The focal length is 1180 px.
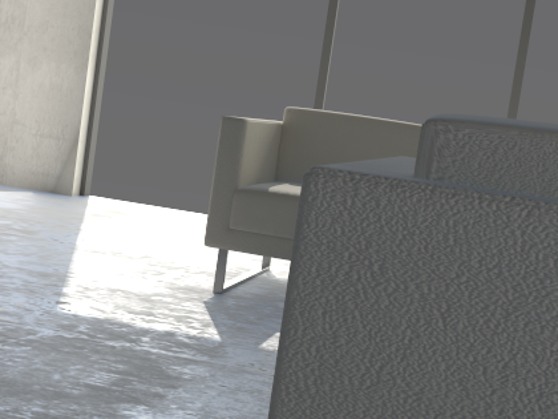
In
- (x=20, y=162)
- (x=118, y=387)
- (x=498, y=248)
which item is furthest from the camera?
(x=20, y=162)

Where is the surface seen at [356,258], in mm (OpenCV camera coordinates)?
(66, 42, 1000)

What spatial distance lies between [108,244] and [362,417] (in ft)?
12.7

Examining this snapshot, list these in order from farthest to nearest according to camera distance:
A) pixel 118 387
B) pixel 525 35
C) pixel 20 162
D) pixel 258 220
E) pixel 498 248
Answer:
pixel 20 162 → pixel 525 35 → pixel 258 220 → pixel 118 387 → pixel 498 248

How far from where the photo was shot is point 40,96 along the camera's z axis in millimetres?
6548

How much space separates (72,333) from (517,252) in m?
2.17

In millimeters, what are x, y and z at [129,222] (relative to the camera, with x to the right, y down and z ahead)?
(-720, 65, 5657)

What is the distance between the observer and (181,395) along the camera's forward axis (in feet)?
8.31

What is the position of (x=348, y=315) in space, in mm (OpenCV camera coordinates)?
(59, 91, 1004)

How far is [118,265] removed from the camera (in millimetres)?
4257

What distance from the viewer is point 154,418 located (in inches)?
91.6

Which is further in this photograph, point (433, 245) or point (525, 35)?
point (525, 35)

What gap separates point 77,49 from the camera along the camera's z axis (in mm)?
6489

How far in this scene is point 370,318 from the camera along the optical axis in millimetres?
1001

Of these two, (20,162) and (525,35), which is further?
(20,162)

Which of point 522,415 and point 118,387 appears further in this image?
point 118,387

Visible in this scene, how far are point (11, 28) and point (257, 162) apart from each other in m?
2.93

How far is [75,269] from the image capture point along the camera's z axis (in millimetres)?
4025

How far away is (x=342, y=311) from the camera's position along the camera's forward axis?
1005 mm

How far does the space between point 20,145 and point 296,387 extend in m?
5.78

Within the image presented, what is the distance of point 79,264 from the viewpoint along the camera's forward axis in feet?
13.6

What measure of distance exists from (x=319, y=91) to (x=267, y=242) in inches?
103

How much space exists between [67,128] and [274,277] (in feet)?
7.94
